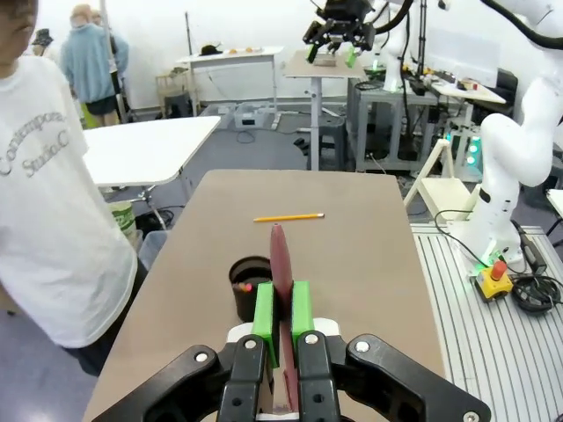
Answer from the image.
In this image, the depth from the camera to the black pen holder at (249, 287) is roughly 0.50 m.
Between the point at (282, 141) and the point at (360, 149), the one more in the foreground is the point at (360, 149).
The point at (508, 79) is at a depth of 2.49 m.
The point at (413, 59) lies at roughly 2.57 m from the camera.
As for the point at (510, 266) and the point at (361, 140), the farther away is the point at (361, 140).
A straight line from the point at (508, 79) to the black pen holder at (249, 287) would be 3.47 m long.
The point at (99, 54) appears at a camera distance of 2.08 m.
